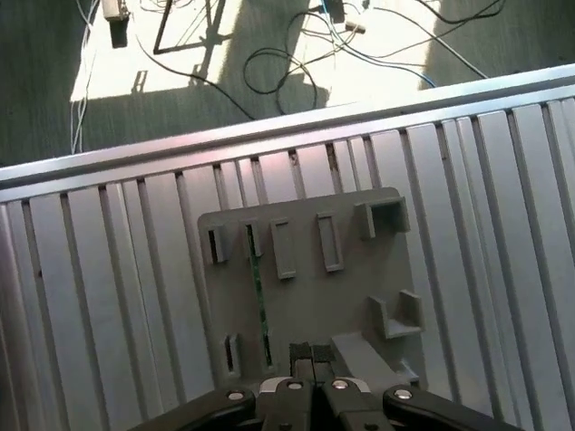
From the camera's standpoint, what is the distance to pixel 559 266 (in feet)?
1.24

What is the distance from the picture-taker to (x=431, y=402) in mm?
108

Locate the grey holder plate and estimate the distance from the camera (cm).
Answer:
(352, 297), 36.2 cm

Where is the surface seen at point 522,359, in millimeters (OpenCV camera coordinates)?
(249, 153, 373)

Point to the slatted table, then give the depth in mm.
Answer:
(98, 297), 361 mm

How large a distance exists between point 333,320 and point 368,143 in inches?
7.40

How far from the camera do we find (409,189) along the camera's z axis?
377mm

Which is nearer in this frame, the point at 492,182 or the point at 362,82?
the point at 492,182

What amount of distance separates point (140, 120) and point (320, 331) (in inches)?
43.31

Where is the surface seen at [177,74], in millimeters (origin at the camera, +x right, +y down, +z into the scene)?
(-375, -481, 1227)

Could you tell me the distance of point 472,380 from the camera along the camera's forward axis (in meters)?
0.37

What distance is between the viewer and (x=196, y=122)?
1.22 meters

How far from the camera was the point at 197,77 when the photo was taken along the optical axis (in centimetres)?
122.9

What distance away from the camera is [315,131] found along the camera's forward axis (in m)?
0.38

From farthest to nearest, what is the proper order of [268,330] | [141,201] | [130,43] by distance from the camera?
[130,43], [141,201], [268,330]

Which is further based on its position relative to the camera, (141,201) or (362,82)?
(362,82)

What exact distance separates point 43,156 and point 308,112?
46.85 inches

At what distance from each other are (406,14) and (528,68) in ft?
1.55

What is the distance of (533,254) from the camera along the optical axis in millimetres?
377
